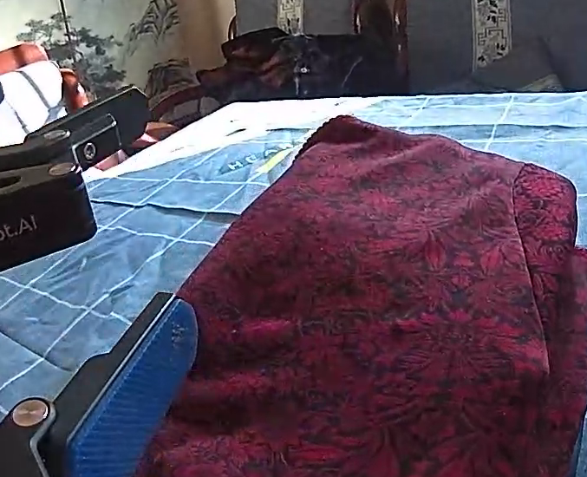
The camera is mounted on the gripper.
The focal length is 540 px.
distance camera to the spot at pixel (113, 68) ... 206.4 cm
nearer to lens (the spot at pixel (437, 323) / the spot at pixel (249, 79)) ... The spot at pixel (437, 323)
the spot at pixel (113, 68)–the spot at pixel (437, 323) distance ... 215.1 cm
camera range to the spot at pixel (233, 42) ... 181.7 cm
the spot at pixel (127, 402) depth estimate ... 9.5 cm
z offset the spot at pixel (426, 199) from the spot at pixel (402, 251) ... 3.9 cm
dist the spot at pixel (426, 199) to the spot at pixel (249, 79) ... 126.7 cm
